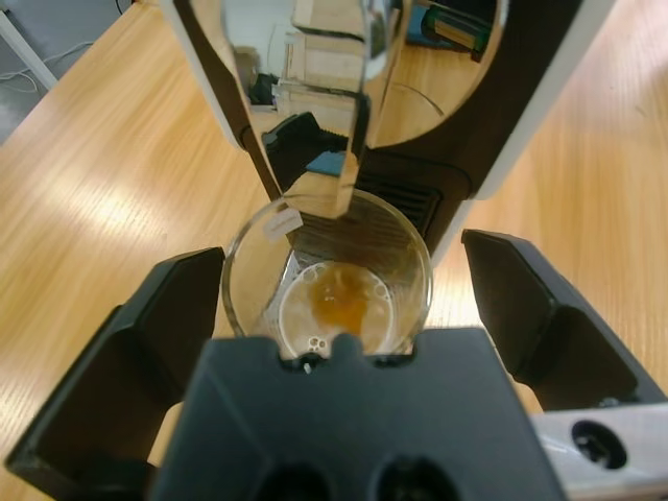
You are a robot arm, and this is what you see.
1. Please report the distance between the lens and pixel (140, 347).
Around 7.4 centimetres
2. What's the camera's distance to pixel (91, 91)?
Around 31.0 centimetres
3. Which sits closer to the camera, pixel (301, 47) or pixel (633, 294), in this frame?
Pixel (301, 47)
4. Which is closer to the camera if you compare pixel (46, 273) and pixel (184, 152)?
Pixel (46, 273)
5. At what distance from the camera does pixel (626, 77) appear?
Around 29.3 centimetres
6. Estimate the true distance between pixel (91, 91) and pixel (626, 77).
Around 53.6 centimetres
